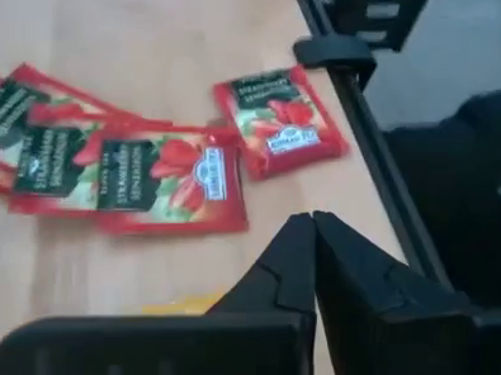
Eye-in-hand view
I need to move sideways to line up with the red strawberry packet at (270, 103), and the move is 1 centimetre to the left.
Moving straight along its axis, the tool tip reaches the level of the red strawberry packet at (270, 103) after 16 centimetres.
